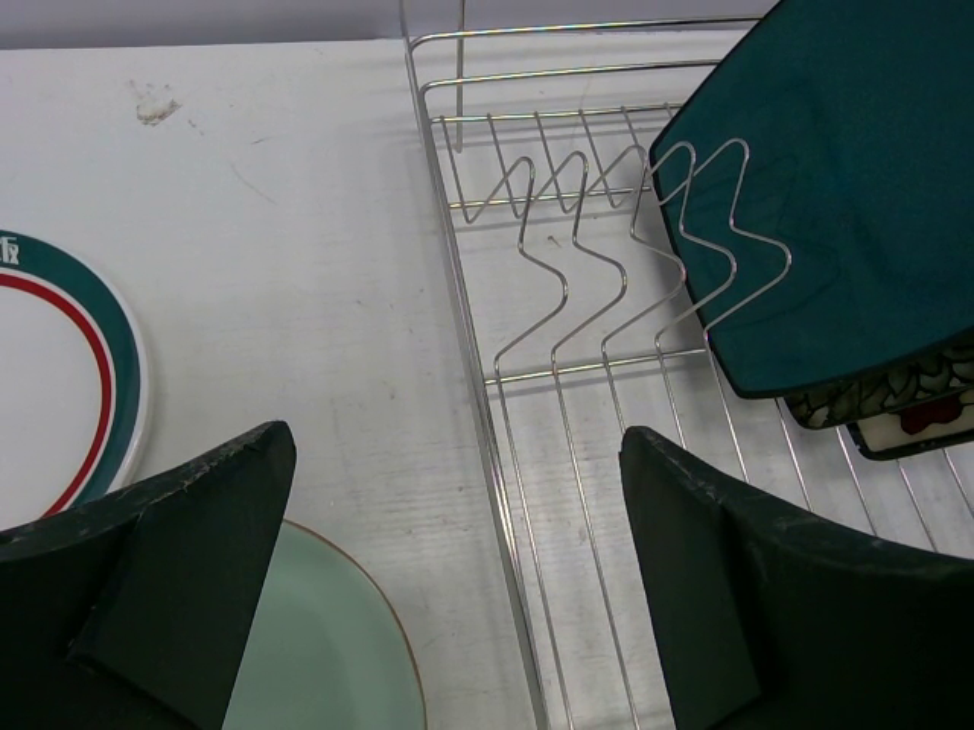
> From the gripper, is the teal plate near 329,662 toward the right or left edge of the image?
left
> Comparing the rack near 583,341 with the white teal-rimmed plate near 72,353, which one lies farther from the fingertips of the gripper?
the white teal-rimmed plate
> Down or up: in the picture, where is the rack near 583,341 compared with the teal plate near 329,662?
up
